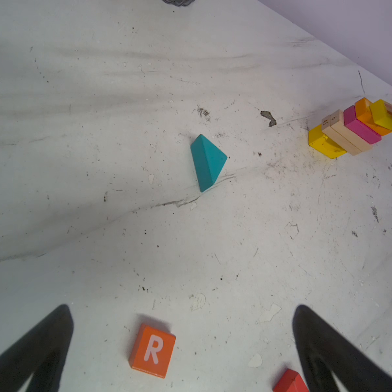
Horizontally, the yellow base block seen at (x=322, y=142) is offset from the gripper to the right.
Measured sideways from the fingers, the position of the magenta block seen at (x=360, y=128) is 0.261 metres to the right.
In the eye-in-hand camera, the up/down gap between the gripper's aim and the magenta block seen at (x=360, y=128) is 0.023 metres up.
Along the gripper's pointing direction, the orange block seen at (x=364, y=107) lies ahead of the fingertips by 0.261 metres.
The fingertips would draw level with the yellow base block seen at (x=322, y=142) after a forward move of 0.297 metres.
